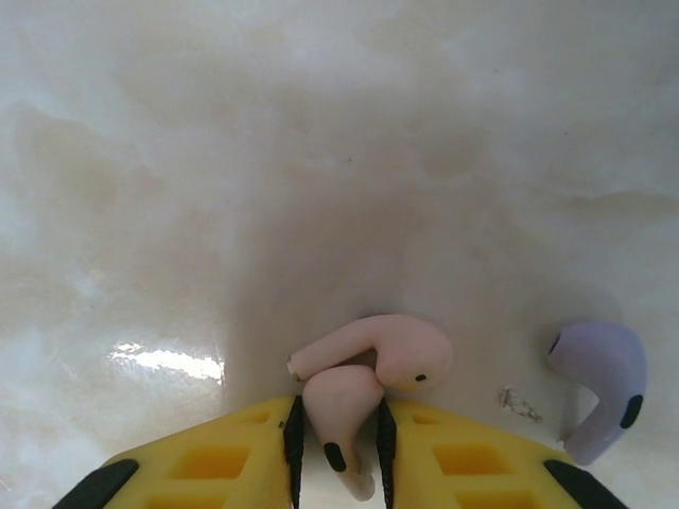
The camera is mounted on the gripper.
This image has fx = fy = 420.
Question: If the arm must stay on the far side of the pale pink earbud near (341, 409) from the lilac earbud near (598, 375), which side of the pale pink earbud near (341, 409) should it be on, left or right?
Answer: Left

Question: Of the pale pink earbud near (341, 409) or the lilac earbud near (598, 375), which one would someone be wrong to call the one on the right in this photo?
Answer: The pale pink earbud

